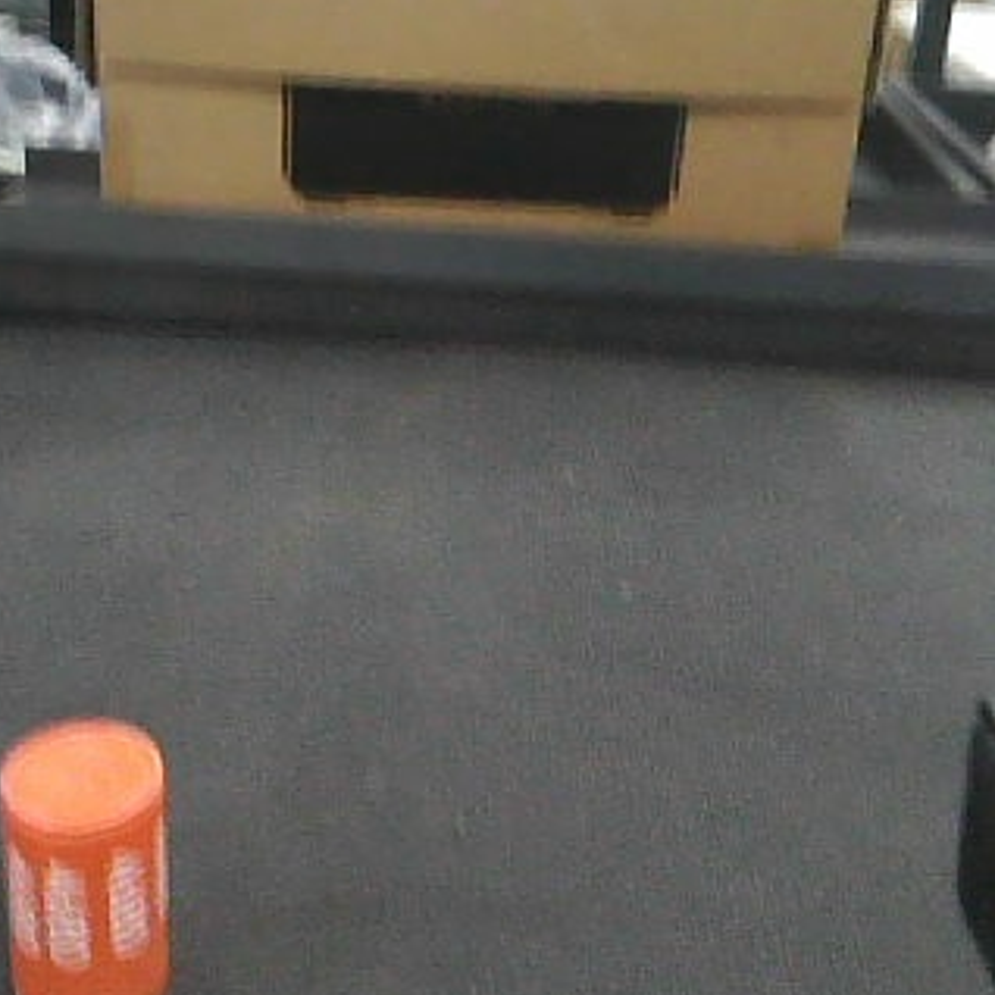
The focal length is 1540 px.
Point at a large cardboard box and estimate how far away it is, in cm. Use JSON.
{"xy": [571, 42], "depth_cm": 92.3}
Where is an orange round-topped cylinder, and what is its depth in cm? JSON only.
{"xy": [79, 783], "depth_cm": 44.8}
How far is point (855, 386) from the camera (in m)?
0.95
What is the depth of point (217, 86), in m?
0.94
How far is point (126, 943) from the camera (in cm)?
45.5
